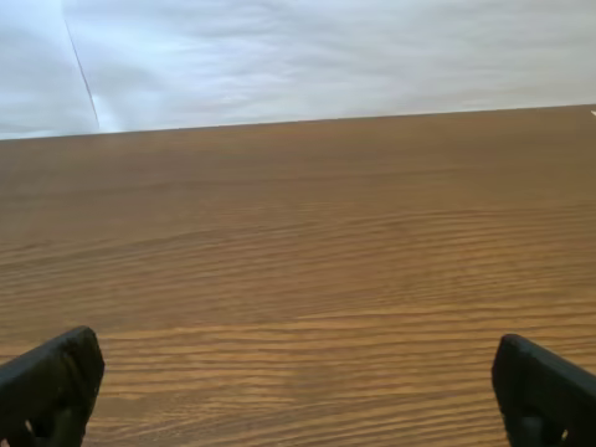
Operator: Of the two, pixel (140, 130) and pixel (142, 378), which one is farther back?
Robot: pixel (140, 130)
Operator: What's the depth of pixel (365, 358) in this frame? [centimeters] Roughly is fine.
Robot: 29
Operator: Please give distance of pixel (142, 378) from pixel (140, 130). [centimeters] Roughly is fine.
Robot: 43
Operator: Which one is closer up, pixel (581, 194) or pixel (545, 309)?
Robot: pixel (545, 309)
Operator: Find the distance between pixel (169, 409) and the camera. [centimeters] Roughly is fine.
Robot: 26
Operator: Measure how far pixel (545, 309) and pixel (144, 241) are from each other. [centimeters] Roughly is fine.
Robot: 36
